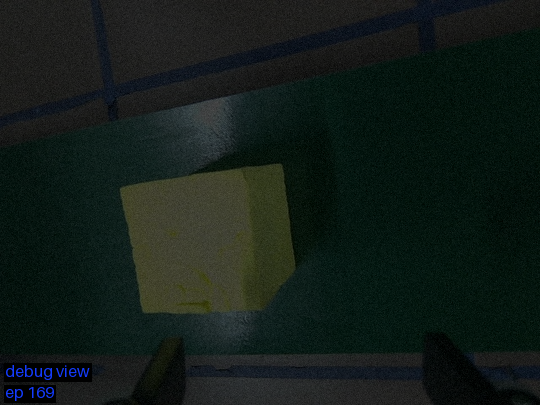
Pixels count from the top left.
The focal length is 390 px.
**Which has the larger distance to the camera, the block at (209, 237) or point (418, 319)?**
point (418, 319)

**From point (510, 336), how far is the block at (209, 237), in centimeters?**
15.1

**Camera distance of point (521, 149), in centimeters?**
18.0

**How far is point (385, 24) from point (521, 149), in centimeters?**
12.4

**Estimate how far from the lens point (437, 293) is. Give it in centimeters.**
19.6

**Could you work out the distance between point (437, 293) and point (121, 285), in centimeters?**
19.0

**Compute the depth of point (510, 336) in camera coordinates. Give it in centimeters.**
18.7

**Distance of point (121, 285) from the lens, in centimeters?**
25.2

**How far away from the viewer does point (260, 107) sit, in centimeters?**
21.2

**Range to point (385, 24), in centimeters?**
25.3

